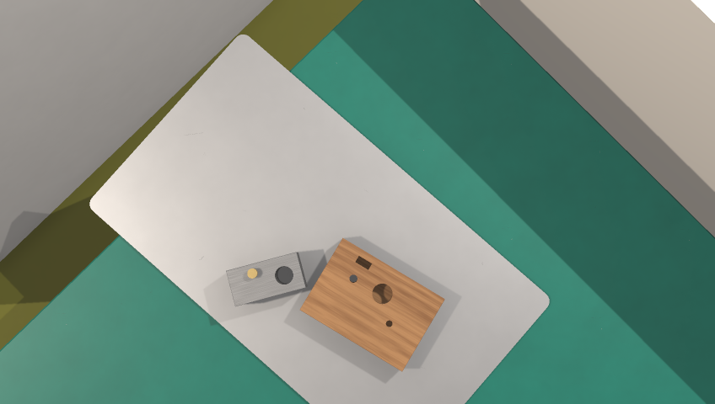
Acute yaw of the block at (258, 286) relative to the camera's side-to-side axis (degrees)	15
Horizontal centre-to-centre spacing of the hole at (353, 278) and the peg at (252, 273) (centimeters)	12.2
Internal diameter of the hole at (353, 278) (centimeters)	1.0
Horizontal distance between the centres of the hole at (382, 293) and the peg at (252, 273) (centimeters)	16.0
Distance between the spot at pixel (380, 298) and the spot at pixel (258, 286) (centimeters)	15.2
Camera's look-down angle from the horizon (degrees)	86
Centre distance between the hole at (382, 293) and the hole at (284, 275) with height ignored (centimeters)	12.2
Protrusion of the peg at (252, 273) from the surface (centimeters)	0.6
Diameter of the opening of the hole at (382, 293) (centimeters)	2.5
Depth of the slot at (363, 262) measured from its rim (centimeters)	1.6
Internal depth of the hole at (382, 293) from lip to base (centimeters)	1.5
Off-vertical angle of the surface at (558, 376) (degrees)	90
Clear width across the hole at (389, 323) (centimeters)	0.8
